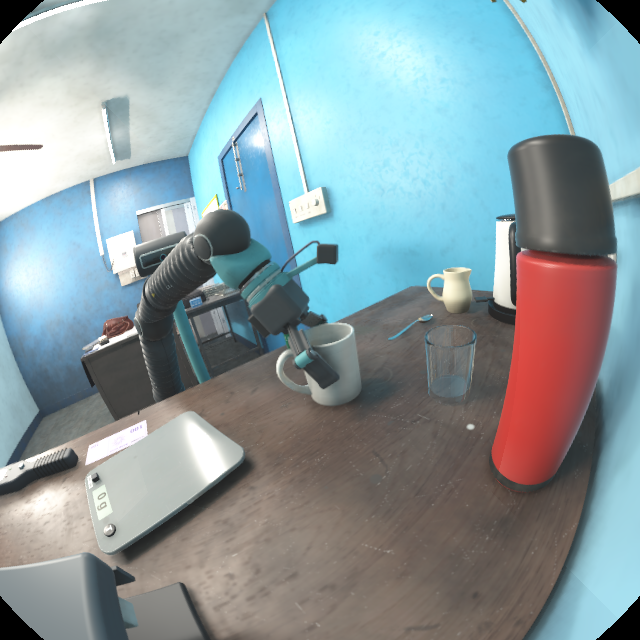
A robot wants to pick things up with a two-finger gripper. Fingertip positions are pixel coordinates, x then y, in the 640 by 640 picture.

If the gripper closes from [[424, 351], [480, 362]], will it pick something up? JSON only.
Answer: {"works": true}

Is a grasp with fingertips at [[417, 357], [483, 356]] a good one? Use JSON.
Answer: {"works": true}

